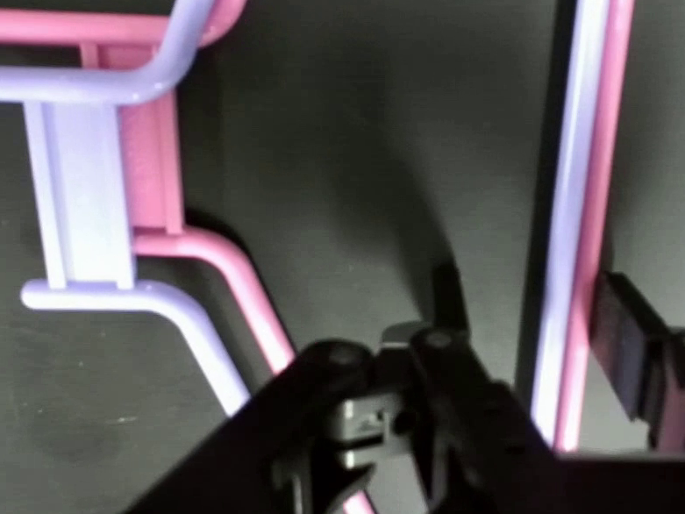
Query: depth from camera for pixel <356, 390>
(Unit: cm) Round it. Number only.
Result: 11
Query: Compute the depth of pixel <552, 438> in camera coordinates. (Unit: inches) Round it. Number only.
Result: 7
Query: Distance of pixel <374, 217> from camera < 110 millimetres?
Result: Nope.
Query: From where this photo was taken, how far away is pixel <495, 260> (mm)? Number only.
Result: 164
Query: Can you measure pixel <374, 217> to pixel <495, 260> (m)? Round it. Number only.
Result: 0.03
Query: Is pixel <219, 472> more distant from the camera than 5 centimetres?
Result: Yep.
